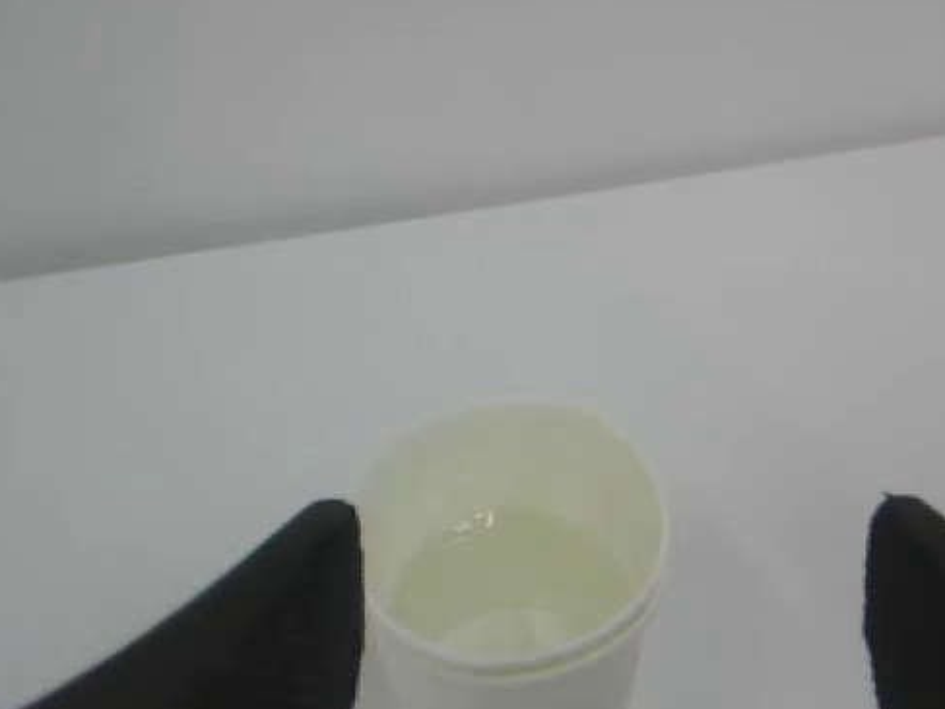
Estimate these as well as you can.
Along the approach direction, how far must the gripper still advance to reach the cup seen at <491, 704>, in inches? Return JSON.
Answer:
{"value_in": 1.8}
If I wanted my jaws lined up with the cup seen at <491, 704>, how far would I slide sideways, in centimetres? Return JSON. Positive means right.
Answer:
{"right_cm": -2.3}
